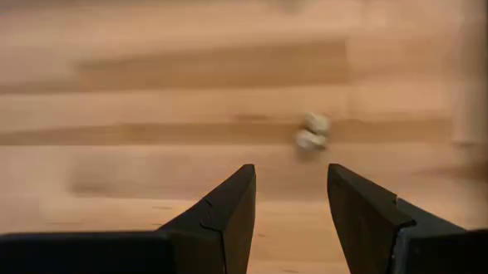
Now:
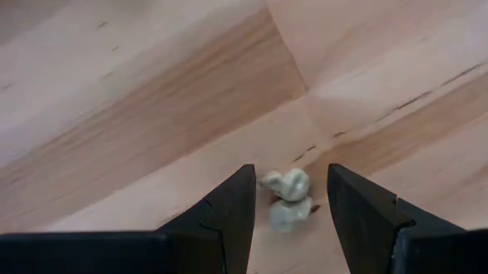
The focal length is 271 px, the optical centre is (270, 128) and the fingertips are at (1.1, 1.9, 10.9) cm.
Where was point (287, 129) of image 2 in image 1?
[328, 97]
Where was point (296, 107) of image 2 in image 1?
[338, 89]
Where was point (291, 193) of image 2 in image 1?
[317, 127]
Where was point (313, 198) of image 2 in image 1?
[327, 139]
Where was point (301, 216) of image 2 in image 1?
[316, 142]
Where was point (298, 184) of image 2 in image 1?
[321, 125]
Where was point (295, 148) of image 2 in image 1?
[325, 108]
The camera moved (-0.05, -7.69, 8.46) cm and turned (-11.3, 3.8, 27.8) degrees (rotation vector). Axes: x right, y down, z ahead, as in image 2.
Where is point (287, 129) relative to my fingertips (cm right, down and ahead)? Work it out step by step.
Match in image 1: (328, 97)
Lens distortion: small
Without the rotation = (328, 97) rotated by (11.3, -3.8, -27.8) degrees = (278, 23)
Parallax in y = 23 − 129 = -106 px
Pixels from centre = 23 − 128 = -105 px
Depth = (focal length × move down − pixels from centre × move ahead) / parallax = (271 × (-7.69) − (-105) × 8.46) / (-106) = (-2083.99 − (-888.3)) / (-106) = -1195.69 / (-106) = 11.3 cm
Right of the camera = (x − centre x) × depth / focal length = (287 − 270) × 11.3 / 271 = 0.7 cm
Down from the camera = (y − centre y) × depth / focal length = (129 − 128) × 11.3 / 271 = 0.0 cm
From the fingertips = (right, down, depth) − fingertips = (0.7, 0.0, 11.3) − (1.1, 1.9, 10.9) = (-0.4, -1.9, 0.4) cm
Is that point where the fingertips would close? maybe
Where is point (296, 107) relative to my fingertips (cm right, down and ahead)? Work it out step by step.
Match in image 1: (338, 89)
Lens distortion: small
Without the rotation = (338, 89) rotated by (11.3, -3.8, -27.8) degrees = (283, 10)
Parallax in y = 10 − 107 = -97 px
Pixels from centre = 10 − 128 = -118 px
Depth = (focal length × move down − pixels from centre × move ahead) / parallax = (271 × (-7.69) − (-118) × 8.46) / (-97) = (-2083.99 − (-998.28)) / (-97) = -1085.71 / (-97) = 11.2 cm
Right of the camera = (x − centre x) × depth / focal length = (296 − 270) × 11.2 / 271 = 1.1 cm
Down from the camera = (y − centre y) × depth / focal length = (107 − 128) × 11.2 / 271 = -0.9 cm
From the fingertips = (right, down, depth) − fingertips = (1.1, -0.9, 11.2) − (1.1, 1.9, 10.9) = (0.0, -2.8, 0.3) cm
Is that point where the fingertips would close? no
